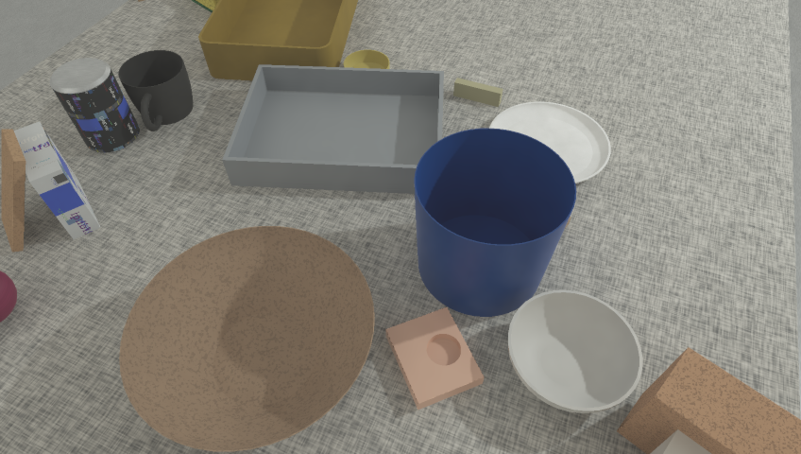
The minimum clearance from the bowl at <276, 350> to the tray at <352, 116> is 4.9 inches.
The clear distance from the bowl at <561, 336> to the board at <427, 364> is 1.2 inches.
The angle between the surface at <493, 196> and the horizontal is 87°.
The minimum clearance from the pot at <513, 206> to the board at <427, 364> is 0.3 inches.
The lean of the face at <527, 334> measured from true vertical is 48°.
